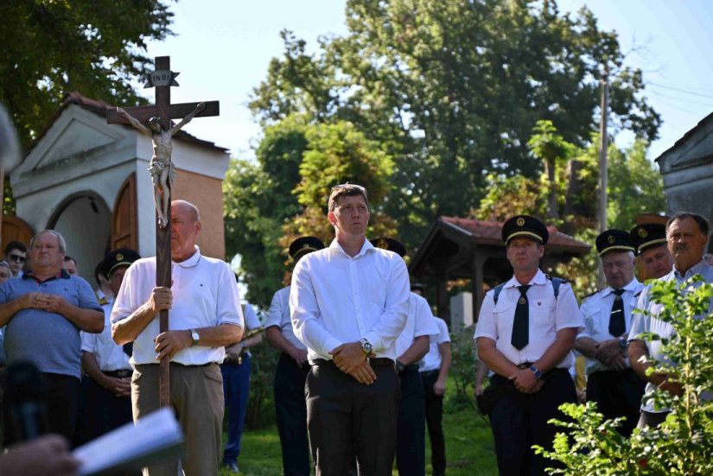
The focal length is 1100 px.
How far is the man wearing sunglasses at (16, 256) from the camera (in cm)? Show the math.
Edges: (16, 240), (13, 276)
Physical span across the view: about 35.1 cm
Span in the image = sqrt((16 - 13)^2 + (276 - 240)^2) = 36 px
Depth = focal length * physical span / span in the image = 1100 * 35.1 / 36 = 1072.5 cm
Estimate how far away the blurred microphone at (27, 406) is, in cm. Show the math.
Edges: (20, 361), (27, 441)
Physical span across the view: about 16.6 cm
Span in the image = sqrt((27 - 20)^2 + (441 - 361)^2) = 80 px
Depth = focal length * physical span / span in the image = 1100 * 16.6 / 80 = 228.2 cm
